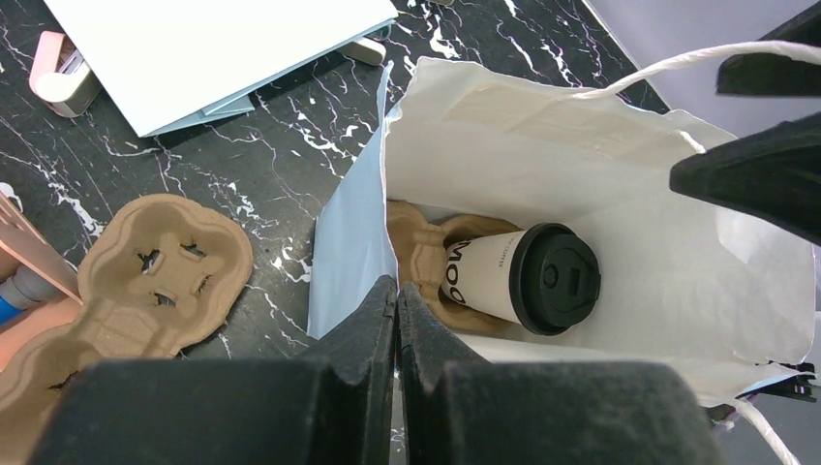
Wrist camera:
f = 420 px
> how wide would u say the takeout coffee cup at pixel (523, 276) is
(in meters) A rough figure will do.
It measures about 0.08 m.
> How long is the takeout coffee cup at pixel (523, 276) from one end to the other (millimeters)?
It's about 126 mm long.
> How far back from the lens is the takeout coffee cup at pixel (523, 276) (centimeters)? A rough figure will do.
About 31 cm.
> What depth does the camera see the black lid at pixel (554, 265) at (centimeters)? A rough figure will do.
The black lid at pixel (554, 265) sits about 31 cm away.
